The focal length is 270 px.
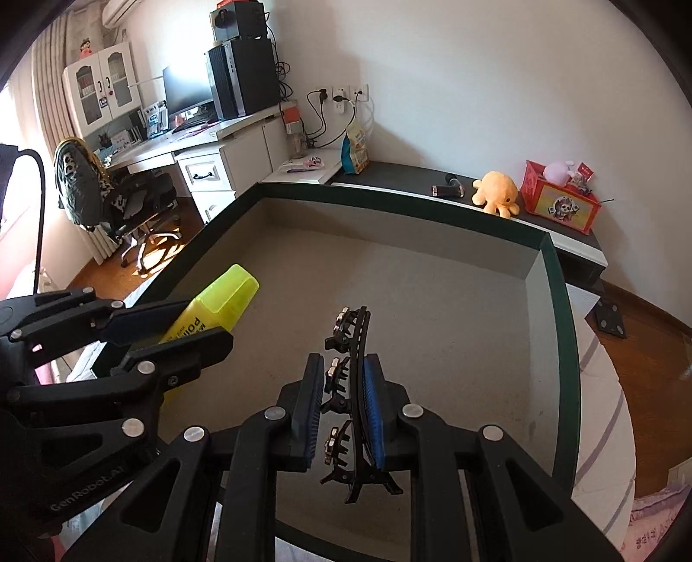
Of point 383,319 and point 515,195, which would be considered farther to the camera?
point 515,195

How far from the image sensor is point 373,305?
0.202m

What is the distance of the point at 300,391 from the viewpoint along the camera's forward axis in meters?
0.087

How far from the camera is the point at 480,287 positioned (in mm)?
205

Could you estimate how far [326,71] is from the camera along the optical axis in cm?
89.4

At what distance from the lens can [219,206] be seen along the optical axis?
1.024 m

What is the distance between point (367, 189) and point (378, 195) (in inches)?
0.42

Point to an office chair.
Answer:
(108,190)

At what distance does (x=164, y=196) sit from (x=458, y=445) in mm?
1860

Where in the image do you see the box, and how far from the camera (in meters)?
[558,324], 0.127 meters

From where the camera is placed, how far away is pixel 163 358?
0.287ft

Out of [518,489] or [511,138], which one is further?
[511,138]

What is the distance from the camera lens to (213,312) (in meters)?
0.116

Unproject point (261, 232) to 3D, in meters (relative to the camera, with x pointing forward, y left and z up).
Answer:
(0.267, 0.084, 0.067)

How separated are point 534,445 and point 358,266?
7.64 inches

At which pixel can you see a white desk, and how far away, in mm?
(208, 147), 802 mm

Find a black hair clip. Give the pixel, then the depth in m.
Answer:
[353, 389], 0.102 m

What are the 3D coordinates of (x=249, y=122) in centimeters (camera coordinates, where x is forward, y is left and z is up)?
(85.8, 36.8, 69.8)

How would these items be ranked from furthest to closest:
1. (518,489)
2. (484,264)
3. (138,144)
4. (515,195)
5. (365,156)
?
(138,144) > (365,156) > (515,195) > (484,264) > (518,489)

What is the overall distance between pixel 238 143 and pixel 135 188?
1002mm

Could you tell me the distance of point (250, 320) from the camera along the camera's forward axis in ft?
0.659
